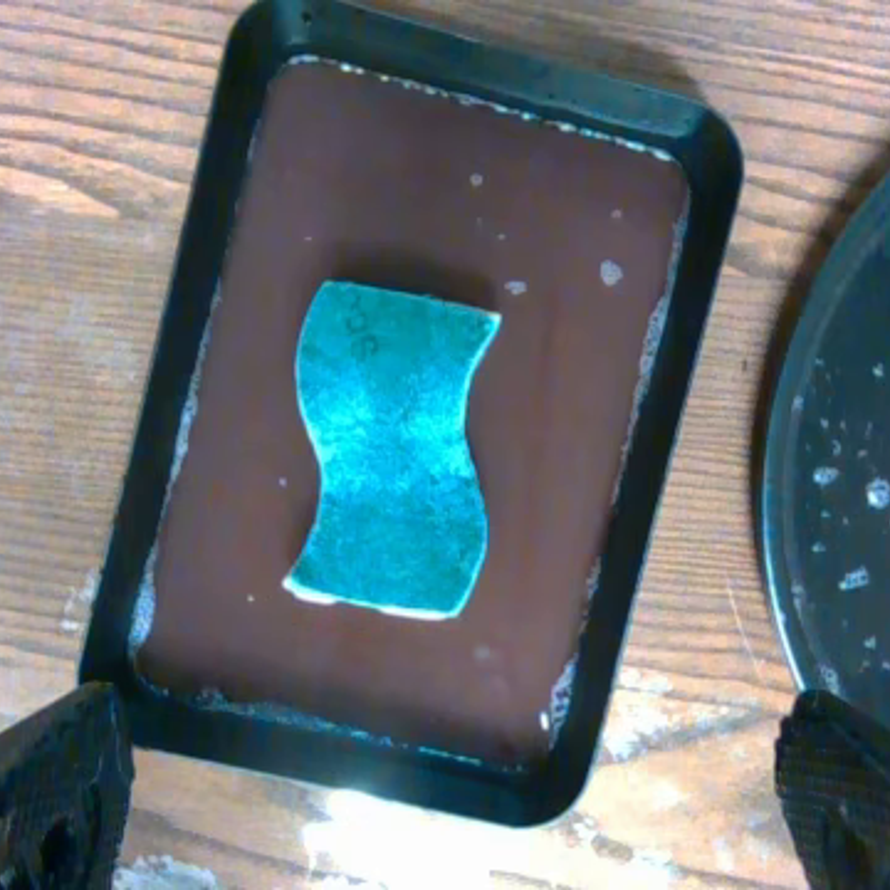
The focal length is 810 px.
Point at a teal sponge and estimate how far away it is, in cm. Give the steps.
Pixel: (389, 446)
Edges: (383, 612), (399, 293)
Span in the image = sqrt((399 - 383)^2 + (612 - 293)^2) = 319 px
True span ≈ 11.6 cm
Distance from the camera = focal length * true span / span in the image = 810 * 11.6 / 319 = 29.5 cm
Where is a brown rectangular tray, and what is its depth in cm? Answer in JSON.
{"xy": [648, 174], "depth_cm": 31.9}
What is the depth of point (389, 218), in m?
0.313
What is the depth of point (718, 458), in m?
0.332
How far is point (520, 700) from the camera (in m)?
0.326
